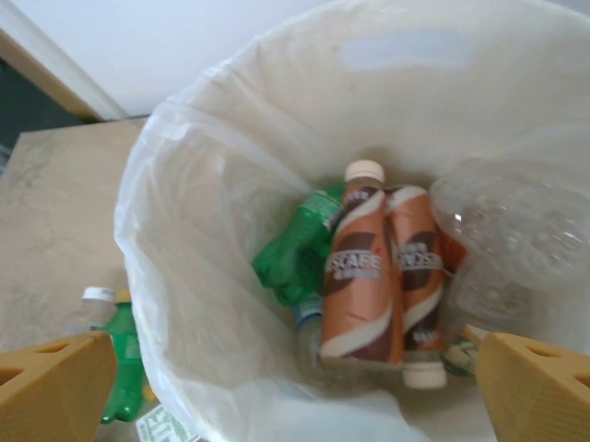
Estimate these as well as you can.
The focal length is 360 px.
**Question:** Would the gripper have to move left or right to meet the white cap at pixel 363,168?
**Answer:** right

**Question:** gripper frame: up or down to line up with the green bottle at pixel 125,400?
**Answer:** down

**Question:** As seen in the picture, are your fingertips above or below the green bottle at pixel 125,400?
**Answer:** above

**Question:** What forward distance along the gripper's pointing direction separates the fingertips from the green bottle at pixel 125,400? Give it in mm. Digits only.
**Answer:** 217

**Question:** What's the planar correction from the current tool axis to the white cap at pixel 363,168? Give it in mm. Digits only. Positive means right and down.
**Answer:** (57, 28)

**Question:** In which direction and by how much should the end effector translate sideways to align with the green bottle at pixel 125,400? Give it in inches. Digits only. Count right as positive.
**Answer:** -8.0

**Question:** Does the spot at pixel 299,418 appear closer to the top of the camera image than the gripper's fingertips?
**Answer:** no

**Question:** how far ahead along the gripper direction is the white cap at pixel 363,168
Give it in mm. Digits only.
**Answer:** 227

